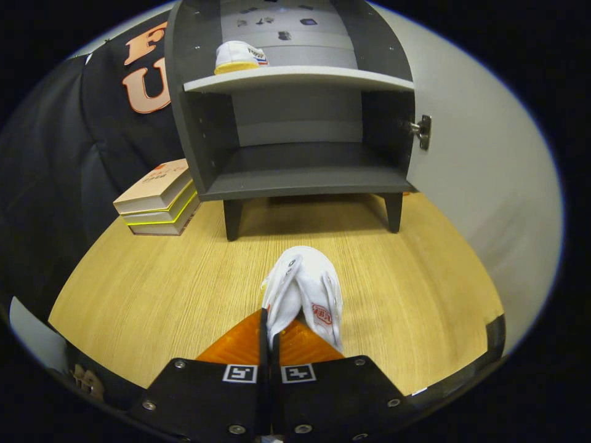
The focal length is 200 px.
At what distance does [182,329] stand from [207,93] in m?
0.42

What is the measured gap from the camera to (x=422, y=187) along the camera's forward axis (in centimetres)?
25.2

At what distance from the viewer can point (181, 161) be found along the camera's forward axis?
476 mm

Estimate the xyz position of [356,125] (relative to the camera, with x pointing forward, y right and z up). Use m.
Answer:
(0.448, 0.163, 0.279)

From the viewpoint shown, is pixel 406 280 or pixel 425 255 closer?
pixel 406 280

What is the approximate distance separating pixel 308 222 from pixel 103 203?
939 millimetres

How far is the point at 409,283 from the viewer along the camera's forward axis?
236 mm

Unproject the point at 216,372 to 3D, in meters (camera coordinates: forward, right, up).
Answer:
(0.054, -0.029, -0.070)

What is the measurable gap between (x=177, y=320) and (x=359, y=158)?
432 mm

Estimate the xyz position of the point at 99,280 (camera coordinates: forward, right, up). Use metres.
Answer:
(0.253, -0.404, -0.141)

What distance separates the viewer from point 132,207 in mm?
321

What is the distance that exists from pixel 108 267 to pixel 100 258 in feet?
0.23

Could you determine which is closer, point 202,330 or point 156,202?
point 202,330

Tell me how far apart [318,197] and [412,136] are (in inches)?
9.60

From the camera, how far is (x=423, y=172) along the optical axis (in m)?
0.25

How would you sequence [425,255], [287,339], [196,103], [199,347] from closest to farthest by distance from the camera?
[287,339]
[199,347]
[196,103]
[425,255]

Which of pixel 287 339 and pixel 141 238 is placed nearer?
pixel 287 339

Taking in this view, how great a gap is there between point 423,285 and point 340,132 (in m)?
0.43

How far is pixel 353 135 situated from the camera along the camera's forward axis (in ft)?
1.53

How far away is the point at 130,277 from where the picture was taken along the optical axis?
0.27 meters

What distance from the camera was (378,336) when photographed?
17.8 cm

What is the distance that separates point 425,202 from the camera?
407 mm

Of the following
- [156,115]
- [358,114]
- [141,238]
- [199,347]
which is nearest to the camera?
[199,347]
